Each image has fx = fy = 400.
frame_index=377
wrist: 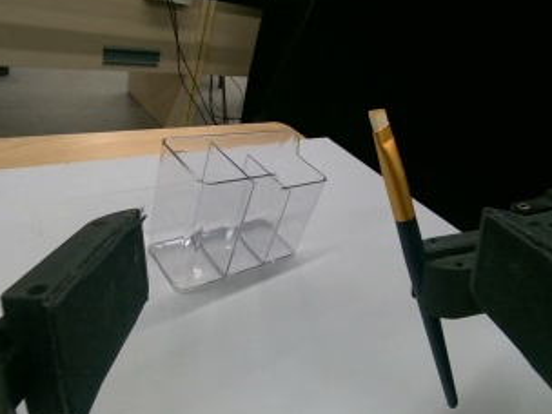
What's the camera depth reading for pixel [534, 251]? Roughly 7.4 cm
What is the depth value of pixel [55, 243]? Roughly 30.3 cm
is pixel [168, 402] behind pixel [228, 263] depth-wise Nope
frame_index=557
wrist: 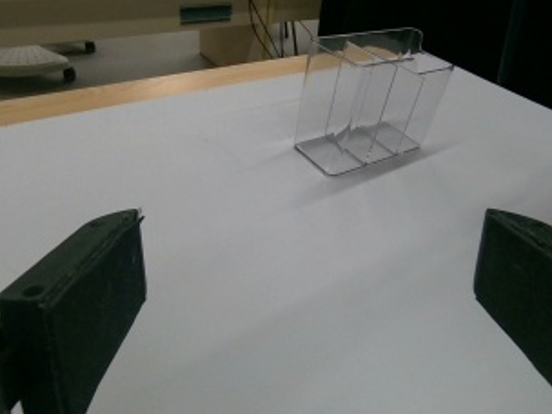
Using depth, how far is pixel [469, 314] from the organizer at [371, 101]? Roughly 17.0 cm
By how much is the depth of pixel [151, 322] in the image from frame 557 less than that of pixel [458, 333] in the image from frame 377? 13.0 cm
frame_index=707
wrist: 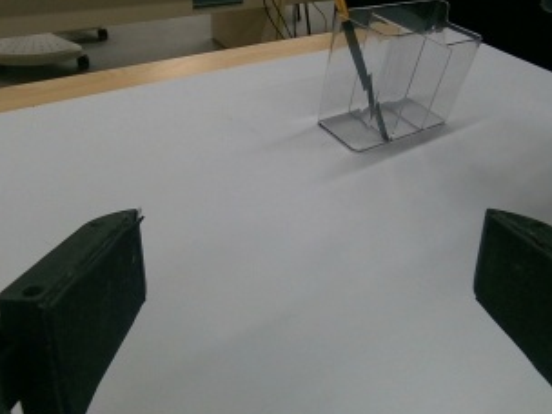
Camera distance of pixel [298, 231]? Roughly 26.9 cm
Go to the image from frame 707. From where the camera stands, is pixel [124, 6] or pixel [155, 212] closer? Pixel [155, 212]
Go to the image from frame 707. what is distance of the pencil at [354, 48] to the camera Roughly 30.3 cm
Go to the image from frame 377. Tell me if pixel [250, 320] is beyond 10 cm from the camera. Yep
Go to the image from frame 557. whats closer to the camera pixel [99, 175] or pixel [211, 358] Pixel [211, 358]
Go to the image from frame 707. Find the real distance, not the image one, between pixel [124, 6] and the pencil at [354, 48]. Roughly 125.5 cm
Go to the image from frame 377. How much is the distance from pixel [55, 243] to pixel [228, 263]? Roughly 13.5 cm
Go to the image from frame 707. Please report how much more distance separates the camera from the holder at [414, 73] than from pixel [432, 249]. Roughly 5.1 cm
